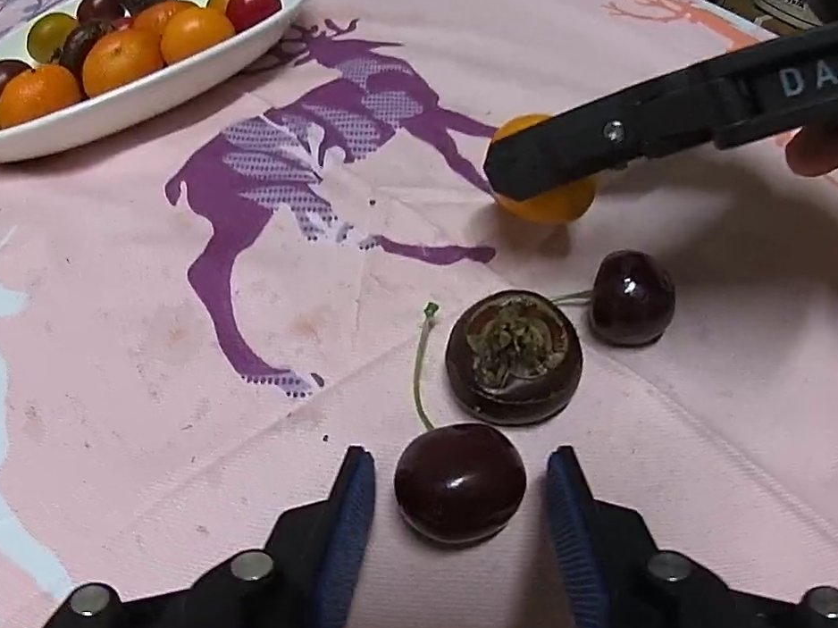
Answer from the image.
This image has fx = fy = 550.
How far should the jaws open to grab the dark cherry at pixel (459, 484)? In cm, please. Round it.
approx. 3cm
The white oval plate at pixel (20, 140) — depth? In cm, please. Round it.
approx. 17cm
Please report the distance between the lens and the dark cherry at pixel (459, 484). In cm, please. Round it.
approx. 11cm
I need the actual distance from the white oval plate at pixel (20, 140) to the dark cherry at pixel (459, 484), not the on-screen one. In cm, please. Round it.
approx. 23cm
